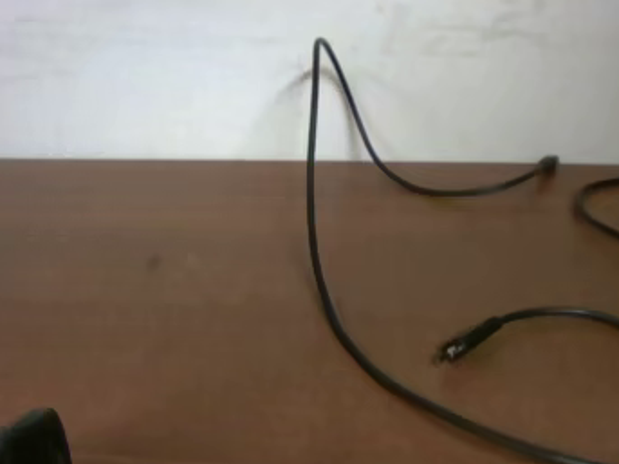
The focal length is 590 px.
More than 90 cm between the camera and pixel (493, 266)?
No.

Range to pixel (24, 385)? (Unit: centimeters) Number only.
35.6

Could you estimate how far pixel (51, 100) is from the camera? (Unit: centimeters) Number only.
63.9

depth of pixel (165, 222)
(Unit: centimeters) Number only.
52.2

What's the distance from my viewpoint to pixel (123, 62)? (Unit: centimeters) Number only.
60.9

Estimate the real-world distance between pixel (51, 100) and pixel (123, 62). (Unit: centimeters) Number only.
9.5

